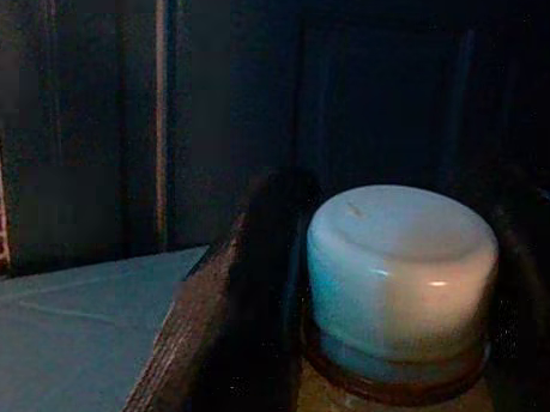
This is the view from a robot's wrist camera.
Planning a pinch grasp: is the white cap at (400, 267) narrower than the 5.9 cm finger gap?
yes
